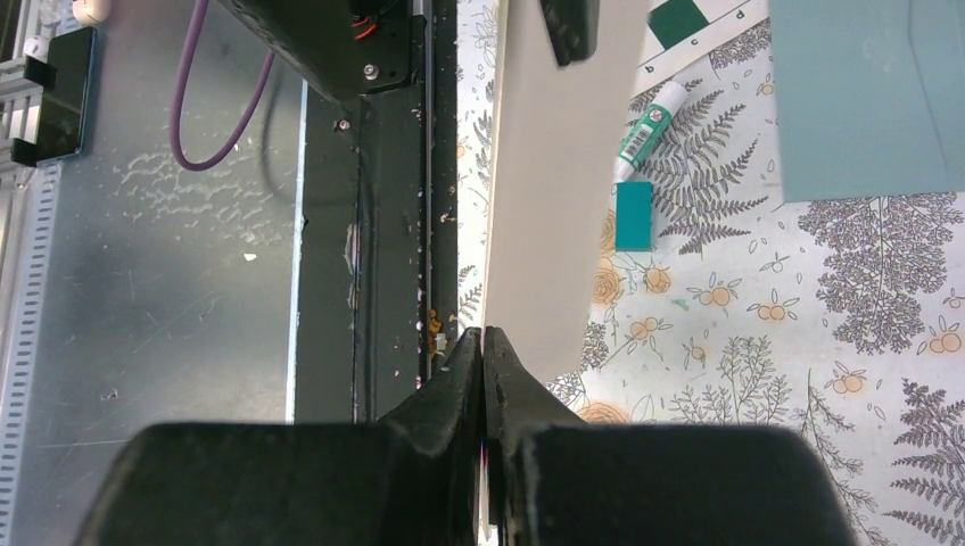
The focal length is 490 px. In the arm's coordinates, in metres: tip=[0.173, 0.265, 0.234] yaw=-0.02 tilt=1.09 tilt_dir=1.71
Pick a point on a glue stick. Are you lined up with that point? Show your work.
Glue stick: at (637, 145)
Spot straight below the gripper: (579, 358)
Error right in the image ≈ 0.051 m
Error up in the image ≈ 0.153 m
Image right, in the arm's axes = (cos(yaw), sin(yaw)) = (cos(-0.02), sin(-0.02)) = (1.000, -0.020)
Image up, in the arm's axes = (-sin(yaw), cos(yaw)) = (0.020, 1.000)
Move = error right * image right + error up * image up = 0.051 * (1.000, -0.020) + 0.153 * (0.020, 1.000) = (0.054, 0.152) m
New position = tip + move = (0.173, 0.265) + (0.054, 0.152) = (0.227, 0.417) m
Distance to move = sqrt(0.054^2 + 0.152^2) = 0.161 m
Lined up (within 0.02 m)? 0.161 >= 0.02, so no
